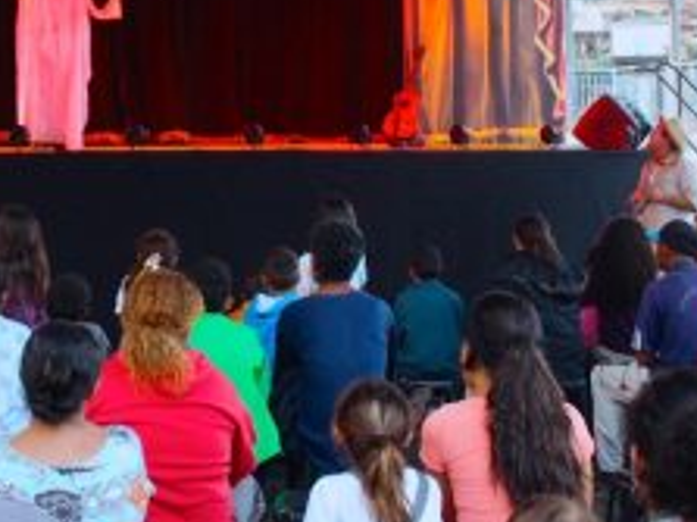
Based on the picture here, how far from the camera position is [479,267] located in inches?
405

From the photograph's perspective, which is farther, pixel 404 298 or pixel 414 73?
pixel 414 73

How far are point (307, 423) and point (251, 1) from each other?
9.53m

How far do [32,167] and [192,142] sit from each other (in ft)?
13.4

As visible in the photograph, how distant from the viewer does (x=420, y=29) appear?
14.1 meters

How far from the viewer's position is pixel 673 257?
6.03 metres

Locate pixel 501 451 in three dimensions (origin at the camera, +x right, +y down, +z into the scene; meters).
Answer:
(0.30, 0.38, 3.34)

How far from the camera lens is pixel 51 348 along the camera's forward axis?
10.1 feet

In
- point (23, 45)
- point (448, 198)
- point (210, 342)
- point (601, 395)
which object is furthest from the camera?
point (23, 45)

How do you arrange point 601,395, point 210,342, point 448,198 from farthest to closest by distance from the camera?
point 448,198
point 601,395
point 210,342

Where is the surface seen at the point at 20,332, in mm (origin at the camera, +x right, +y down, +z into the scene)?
(-869, 193, 4283)

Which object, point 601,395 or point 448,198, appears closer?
point 601,395

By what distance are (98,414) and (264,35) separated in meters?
10.5

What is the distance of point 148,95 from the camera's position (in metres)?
13.8

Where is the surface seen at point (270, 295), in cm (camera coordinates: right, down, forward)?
(-27, 12, 569)

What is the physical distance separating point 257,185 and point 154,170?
646 millimetres

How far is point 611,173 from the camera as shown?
423 inches

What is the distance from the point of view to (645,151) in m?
10.6

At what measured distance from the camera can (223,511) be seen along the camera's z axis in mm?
3753

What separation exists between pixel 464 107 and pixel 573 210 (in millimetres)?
3954

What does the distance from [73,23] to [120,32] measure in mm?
1535

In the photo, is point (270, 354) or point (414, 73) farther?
point (414, 73)

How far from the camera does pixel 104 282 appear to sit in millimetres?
9579
